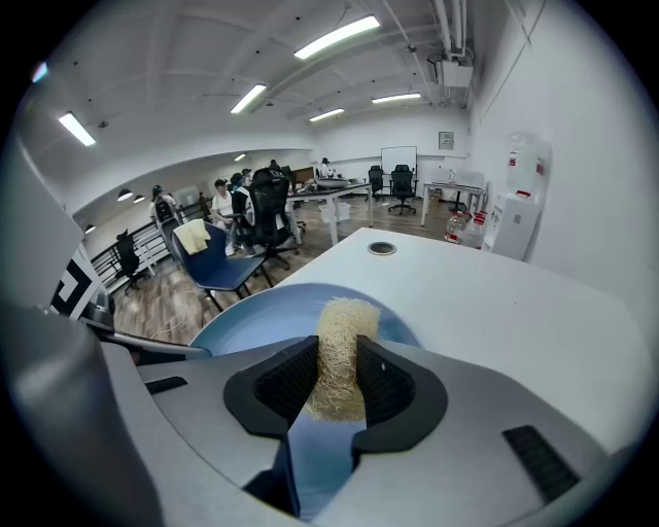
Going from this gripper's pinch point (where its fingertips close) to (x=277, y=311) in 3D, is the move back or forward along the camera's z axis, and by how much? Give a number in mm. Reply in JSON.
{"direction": "forward", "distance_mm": 100}

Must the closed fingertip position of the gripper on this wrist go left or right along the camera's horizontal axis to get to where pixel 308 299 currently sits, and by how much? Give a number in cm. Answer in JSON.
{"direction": "left", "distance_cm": 3.4}

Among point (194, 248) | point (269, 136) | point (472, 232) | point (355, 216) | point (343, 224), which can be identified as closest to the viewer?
point (194, 248)

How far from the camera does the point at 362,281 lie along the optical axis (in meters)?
0.265

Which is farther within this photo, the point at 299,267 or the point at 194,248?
the point at 299,267

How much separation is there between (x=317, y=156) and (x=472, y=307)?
744.3 cm

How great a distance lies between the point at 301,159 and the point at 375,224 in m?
5.479

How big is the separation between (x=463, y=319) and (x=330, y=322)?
0.188 meters

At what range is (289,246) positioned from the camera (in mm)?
2366

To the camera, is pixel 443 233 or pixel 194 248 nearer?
pixel 194 248

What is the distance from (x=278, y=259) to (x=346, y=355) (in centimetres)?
209.4

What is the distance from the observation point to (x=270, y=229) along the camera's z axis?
1.514 m

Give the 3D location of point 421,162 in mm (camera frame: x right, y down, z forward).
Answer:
(2673, -3220, 4092)

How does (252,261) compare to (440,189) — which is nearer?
(252,261)

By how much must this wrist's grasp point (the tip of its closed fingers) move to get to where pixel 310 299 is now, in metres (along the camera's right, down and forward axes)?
(-0.031, -0.003, 0.105)

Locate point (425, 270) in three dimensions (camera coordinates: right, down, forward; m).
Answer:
(0.166, 0.014, 0.270)

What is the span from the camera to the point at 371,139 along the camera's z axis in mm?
4530

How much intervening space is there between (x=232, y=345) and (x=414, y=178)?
5.736 metres

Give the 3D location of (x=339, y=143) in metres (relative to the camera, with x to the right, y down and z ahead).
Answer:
(0.062, -4.642, 5.170)

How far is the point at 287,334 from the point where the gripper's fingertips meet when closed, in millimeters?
108

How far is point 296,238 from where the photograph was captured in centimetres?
235.9

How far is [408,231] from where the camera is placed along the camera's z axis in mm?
2435

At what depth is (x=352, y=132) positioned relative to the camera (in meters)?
4.690

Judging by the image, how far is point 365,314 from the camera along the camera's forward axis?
112 millimetres

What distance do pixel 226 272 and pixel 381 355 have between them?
1260 mm

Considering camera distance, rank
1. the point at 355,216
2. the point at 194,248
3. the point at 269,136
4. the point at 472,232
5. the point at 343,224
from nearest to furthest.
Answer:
the point at 194,248
the point at 472,232
the point at 343,224
the point at 355,216
the point at 269,136

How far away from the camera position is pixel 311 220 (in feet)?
11.411
